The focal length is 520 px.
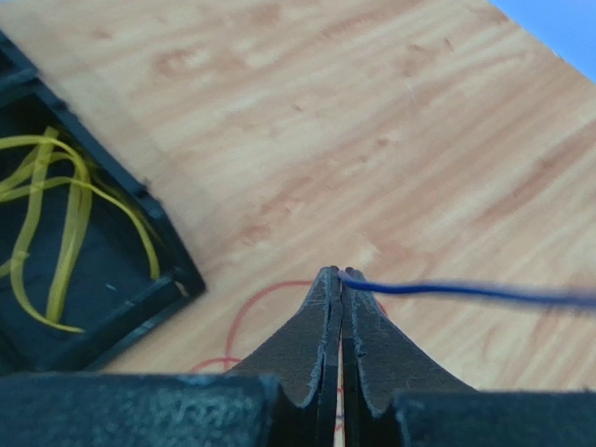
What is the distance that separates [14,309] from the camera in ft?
1.147

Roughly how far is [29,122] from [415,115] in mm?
319

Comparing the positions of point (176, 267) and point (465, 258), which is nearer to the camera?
point (176, 267)

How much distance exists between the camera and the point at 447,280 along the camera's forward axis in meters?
0.398

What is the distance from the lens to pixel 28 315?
34.8 cm

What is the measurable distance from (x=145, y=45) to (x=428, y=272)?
0.333 m

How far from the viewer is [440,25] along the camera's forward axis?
1.839ft

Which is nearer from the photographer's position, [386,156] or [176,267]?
[176,267]

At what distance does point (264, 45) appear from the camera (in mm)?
513

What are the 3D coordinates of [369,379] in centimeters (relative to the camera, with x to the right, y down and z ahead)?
(1.0, 2.3, 7.5)

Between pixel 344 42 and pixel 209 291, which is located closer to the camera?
pixel 209 291

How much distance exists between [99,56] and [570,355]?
18.62 inches

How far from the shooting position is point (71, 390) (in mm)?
34

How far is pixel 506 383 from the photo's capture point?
0.359 meters

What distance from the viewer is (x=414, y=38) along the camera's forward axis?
21.42 inches

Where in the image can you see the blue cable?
(546, 300)

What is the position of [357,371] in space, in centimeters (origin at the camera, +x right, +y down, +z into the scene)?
(0.9, 2.3, 7.9)

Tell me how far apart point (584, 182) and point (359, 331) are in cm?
45.4
